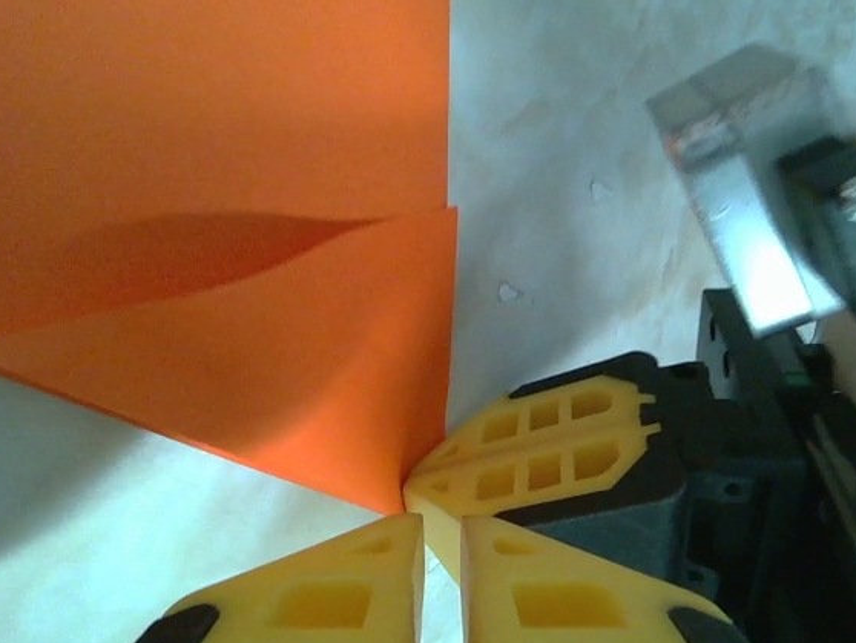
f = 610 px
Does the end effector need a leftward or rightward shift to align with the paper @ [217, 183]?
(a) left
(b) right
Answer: a
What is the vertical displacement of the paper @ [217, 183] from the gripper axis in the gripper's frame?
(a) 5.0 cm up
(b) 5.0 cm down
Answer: a
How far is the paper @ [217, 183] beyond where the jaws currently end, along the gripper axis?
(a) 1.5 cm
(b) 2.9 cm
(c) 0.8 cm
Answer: b
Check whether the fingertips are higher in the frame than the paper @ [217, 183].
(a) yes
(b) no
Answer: b
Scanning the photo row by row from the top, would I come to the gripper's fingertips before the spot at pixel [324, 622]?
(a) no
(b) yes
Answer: b
